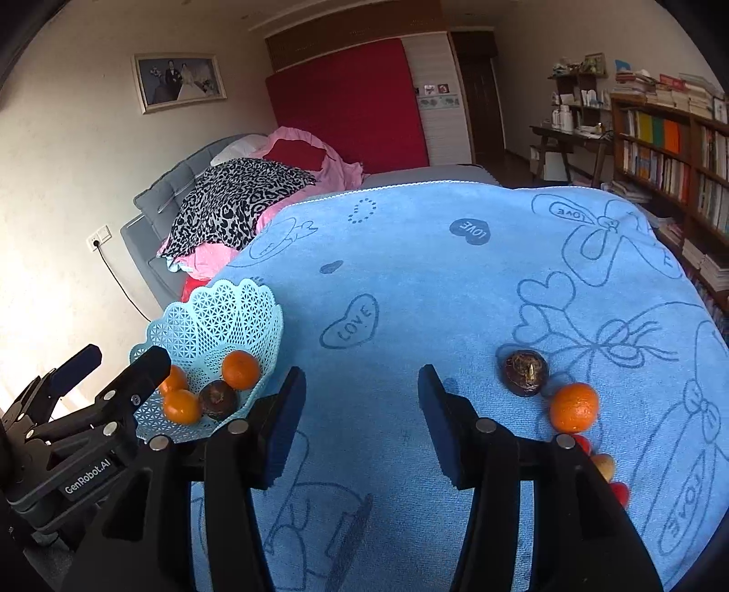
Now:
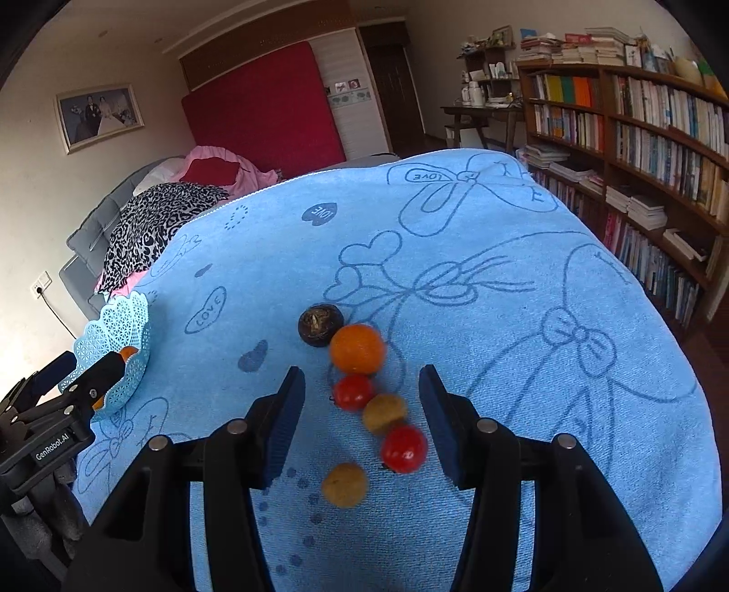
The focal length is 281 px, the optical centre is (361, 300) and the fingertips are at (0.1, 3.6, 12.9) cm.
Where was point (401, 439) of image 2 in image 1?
[617, 493]
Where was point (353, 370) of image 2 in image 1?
[573, 428]
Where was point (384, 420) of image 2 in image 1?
[608, 478]
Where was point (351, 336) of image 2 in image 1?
[580, 395]
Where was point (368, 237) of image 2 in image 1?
[542, 274]
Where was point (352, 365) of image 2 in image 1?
[576, 424]
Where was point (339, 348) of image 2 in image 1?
[569, 406]
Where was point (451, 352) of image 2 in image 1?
[632, 414]
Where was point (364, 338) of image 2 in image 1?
[590, 398]
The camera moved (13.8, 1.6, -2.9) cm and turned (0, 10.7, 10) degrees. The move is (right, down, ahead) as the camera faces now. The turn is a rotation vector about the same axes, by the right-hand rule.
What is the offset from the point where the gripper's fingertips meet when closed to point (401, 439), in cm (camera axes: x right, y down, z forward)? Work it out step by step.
In image 1: (617, 493)
Lens distortion: too large to triangulate
Depth: about 14.0 cm
Right of the camera: about 2.2 cm
Down from the camera: about 7.7 cm
From the fingertips = (right, down, depth) - fingertips = (2.2, 7.7, 14.0) - (0.1, 3.6, 12.9) = (2.1, 4.1, 1.1) cm
Between the fingers? no
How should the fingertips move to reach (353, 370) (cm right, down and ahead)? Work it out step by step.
In image 1: (573, 428)
Lens distortion: too large to triangulate
Depth: about 19.0 cm
Right of the camera = (x - centre x) * depth / focal length = (353 - 361) * 19.0 / 281 = -0.5 cm
Down from the camera = (y - centre y) * depth / focal length = (370 - 300) * 19.0 / 281 = 4.7 cm
From the fingertips = (right, down, depth) - fingertips = (-0.5, 4.7, 19.0) - (0.1, 3.6, 12.9) = (-0.6, 1.1, 6.1) cm
Between the fingers? no
